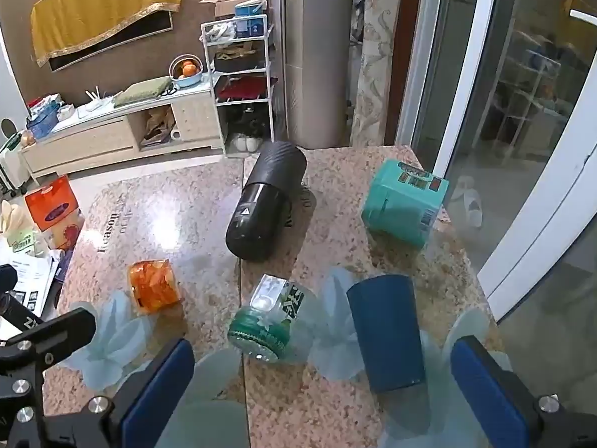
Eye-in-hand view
Q: Give your best guess for how wide the teal box is.
A: 3.6 in, roughly.
Q: width of the black cylinder at [271, 185]?
A: Close to 2.7 in.
Q: 2 in of clearance, enough for the dark blue cup? Write 1 for yes and 0 for no.
A: 0
Q: checking depth order, the black cylinder at [271, 185] or the green lid nearer the camera?
A: The green lid, by the look of it.
Q: In terms of depth, which comes first from the camera: the teal box or the dark blue cup?
A: The dark blue cup is nearer.
